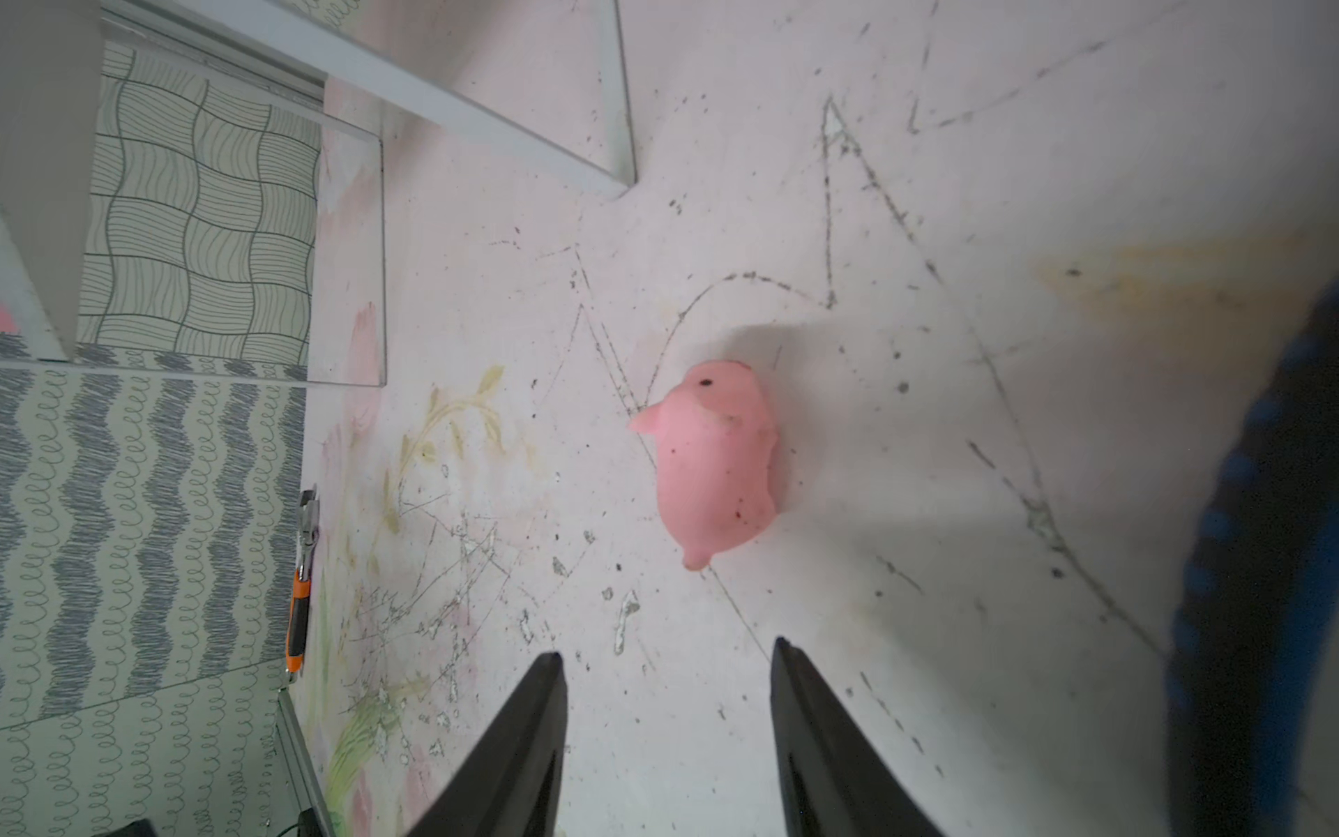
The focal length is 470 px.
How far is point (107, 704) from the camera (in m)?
0.498
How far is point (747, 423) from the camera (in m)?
0.111
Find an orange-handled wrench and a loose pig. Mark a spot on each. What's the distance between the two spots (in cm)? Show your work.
Orange-handled wrench: pixel (298, 602), depth: about 50.5 cm
Loose pig: pixel (713, 464), depth: about 11.0 cm
Difference across the image: about 44.4 cm
Depth difference = 50.5 - 11.0 = 39.5 cm
Distance = sqrt(difference across the image^2 + depth difference^2) = sqrt(44.4^2 + 39.5^2) = 59.4 cm
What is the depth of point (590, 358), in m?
0.185
